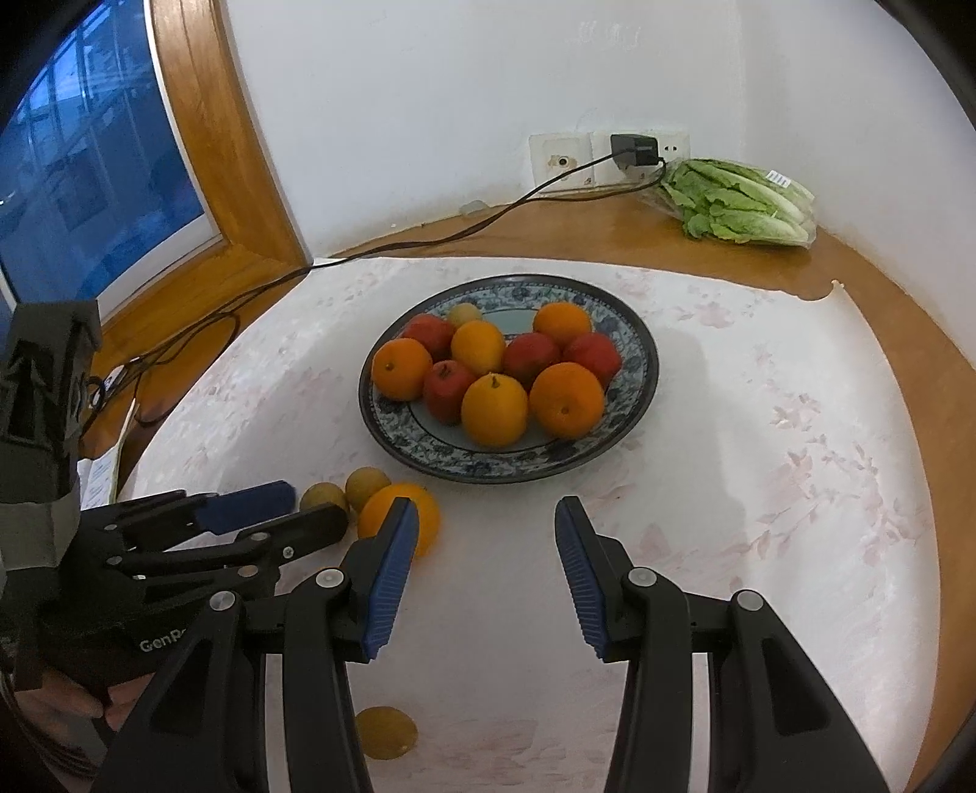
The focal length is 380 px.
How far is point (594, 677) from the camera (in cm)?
11.4
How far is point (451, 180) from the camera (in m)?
0.429
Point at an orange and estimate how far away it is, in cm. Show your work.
Position in the image: (567, 392)
Opposite edges: (544, 370), (591, 429)
Span in pixels = √((591 − 544)² + (429 − 370)²) = 75 px
Physical span ≈ 3.5 cm
Depth = focal length × physical span / span in pixels = 380 × 3.5 / 75 = 17.7 cm
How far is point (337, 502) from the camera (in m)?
0.166
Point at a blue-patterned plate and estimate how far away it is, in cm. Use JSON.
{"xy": [438, 450], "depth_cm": 18.9}
